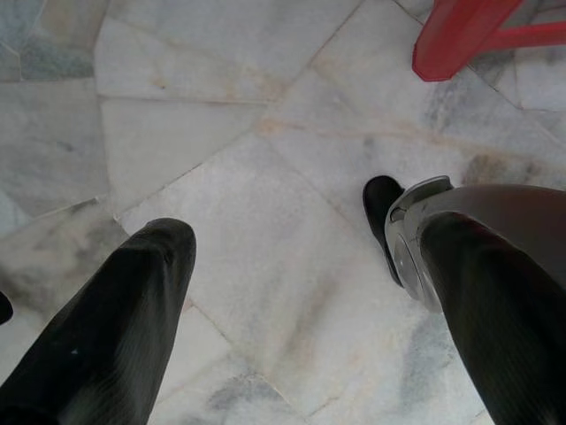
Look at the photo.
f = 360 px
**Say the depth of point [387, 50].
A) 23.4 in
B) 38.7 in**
A

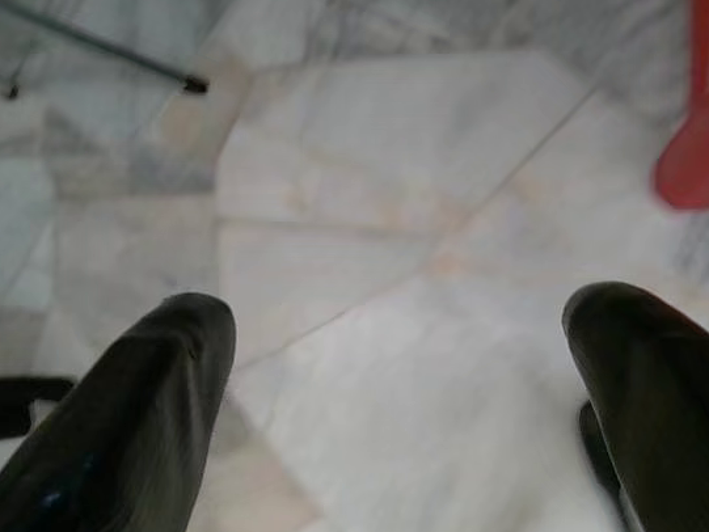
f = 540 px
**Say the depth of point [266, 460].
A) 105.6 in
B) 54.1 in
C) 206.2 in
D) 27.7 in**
D

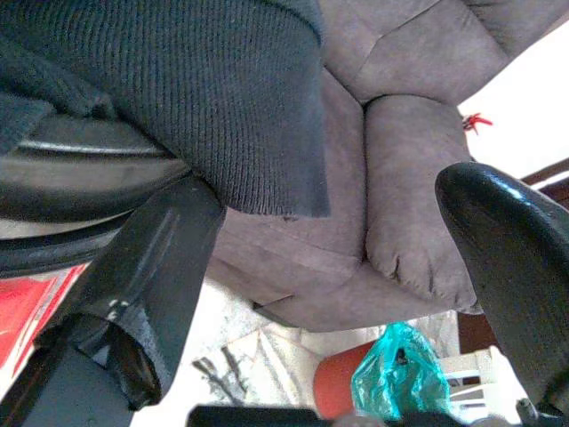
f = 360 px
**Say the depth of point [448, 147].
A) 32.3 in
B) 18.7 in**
A

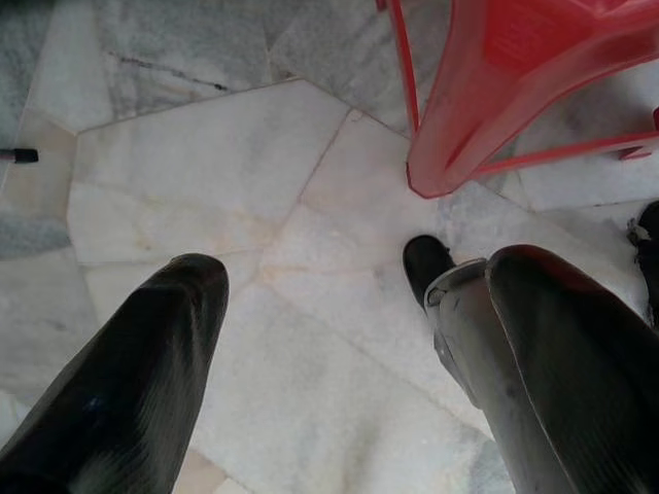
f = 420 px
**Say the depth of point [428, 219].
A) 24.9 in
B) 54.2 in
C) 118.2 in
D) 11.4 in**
A

